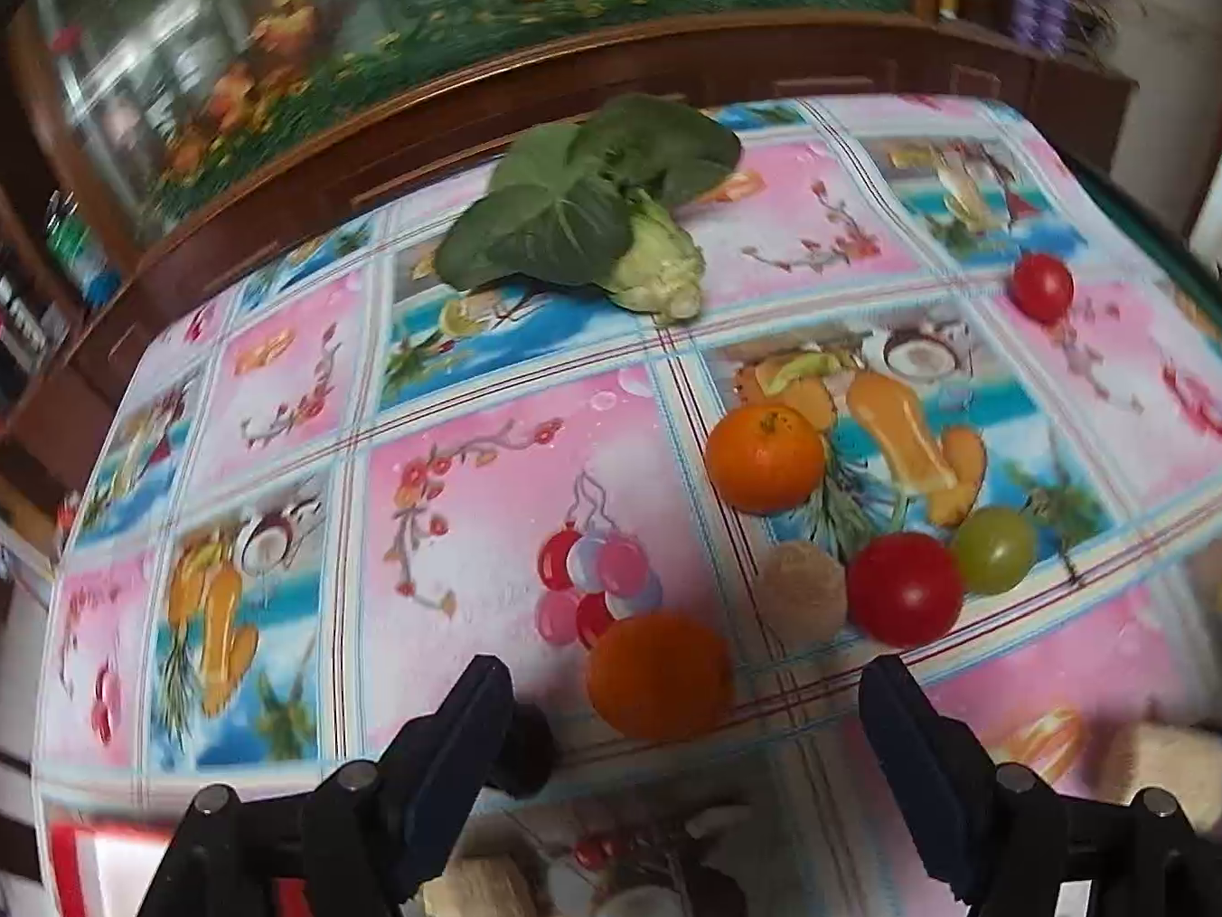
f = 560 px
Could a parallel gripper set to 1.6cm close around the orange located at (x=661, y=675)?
nope
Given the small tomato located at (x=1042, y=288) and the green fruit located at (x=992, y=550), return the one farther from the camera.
small tomato
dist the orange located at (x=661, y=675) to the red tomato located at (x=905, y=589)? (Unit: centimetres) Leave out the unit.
6.2
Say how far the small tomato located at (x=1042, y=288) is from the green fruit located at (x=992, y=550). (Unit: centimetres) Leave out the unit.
14.3
